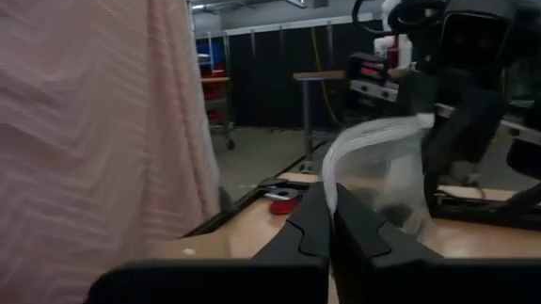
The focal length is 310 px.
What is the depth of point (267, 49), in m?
5.004
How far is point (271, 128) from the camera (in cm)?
519.5
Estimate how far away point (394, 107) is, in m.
0.269
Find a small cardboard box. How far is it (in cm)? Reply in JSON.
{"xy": [208, 246], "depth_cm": 43.1}
